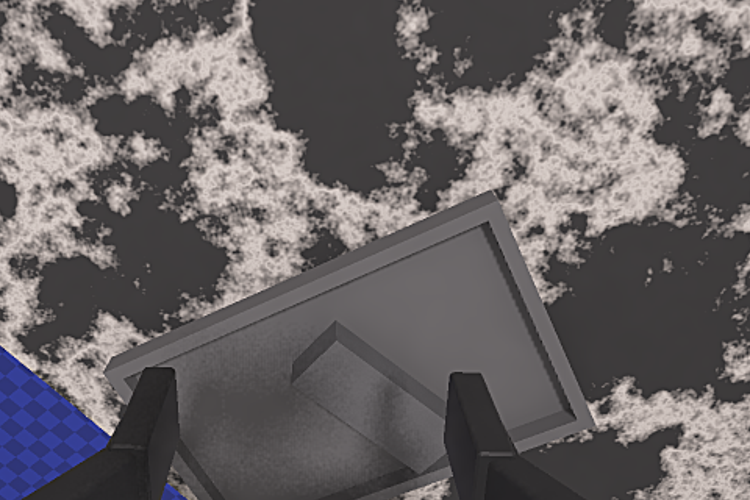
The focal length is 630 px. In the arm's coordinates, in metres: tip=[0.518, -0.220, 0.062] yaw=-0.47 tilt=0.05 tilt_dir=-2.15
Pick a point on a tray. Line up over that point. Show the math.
Tray: at (400, 308)
Going straight down, the gripper lands at: (314, 233)
Gap right in the picture ≈ 0.035 m
Gap up in the picture ≈ -0.031 m
Picture right, in the arm's axes = (cos(yaw), sin(yaw)) = (cos(-0.47), sin(-0.47)) = (0.892, -0.453)
Picture up, in the arm's axes = (-sin(yaw), cos(yaw)) = (0.453, 0.892)
Move = gap right × picture right + gap up × picture up = 0.035 × (0.892, -0.453) + (-0.031) × (0.453, 0.892) = (0.017, -0.044) m
New position = tip + move = (0.518, -0.220) + (0.017, -0.044) = (0.535, -0.264) m
Distance to move = √(0.017² + (-0.044)²) = 0.047 m
Lined up already (within 0.02 m)? 0.047 ≥ 0.02, so no
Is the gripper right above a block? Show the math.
Block: at (372, 396)
Going straight down, the gripper lands at: (314, 233)
Gap right in the picture ≈ 0.024 m
Gap up in the picture ≈ -0.062 m
Picture right, in the arm's axes = (cos(yaw), sin(yaw)) = (cos(-0.47), sin(-0.47)) = (0.892, -0.453)
Picture up, in the arm's axes = (-sin(yaw), cos(yaw)) = (0.453, 0.892)
Move = gap right × picture right + gap up × picture up = 0.024 × (0.892, -0.453) + (-0.062) × (0.453, 0.892) = (-0.007, -0.066) m
New position = tip + move = (0.518, -0.220) + (-0.007, -0.066) = (0.511, -0.286) m
Distance to move = √((-0.007)² + (-0.066)²) = 0.066 m
Lined up (within 0.02 m)? 0.066 ≥ 0.02, so no
